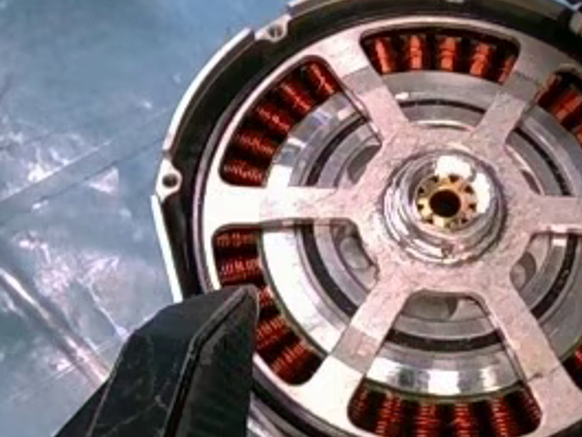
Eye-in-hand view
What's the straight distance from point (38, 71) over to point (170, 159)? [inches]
2.4 inches.
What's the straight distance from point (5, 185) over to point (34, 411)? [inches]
1.9 inches.
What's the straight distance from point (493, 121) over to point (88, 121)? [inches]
3.4 inches.
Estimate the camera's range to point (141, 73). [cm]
19.2 centimetres.
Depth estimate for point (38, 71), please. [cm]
19.2 centimetres.
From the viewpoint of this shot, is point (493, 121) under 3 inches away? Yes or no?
No.
